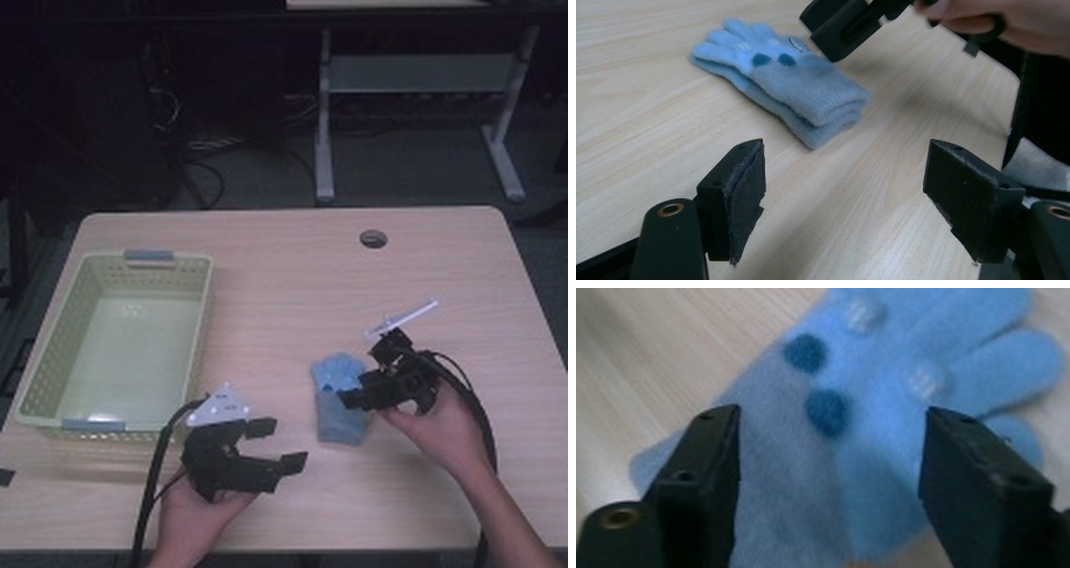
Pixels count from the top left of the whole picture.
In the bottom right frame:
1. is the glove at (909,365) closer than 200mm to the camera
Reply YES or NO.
YES
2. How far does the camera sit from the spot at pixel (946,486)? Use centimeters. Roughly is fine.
About 9cm
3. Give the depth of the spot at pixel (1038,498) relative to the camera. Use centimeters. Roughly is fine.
About 7cm
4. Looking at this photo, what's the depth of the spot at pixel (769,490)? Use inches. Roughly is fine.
About 5in
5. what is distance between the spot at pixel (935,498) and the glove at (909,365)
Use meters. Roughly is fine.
About 0.06m
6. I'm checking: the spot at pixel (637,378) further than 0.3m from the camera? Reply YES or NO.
NO
